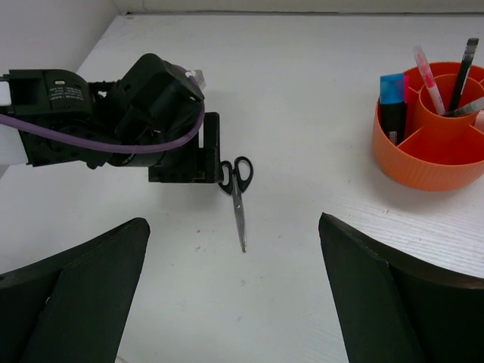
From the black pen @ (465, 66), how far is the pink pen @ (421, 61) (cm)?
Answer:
roughly 4.7 cm
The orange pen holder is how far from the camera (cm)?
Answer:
roughly 35.4 cm
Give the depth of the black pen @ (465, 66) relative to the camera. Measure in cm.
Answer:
roughly 30.8 cm
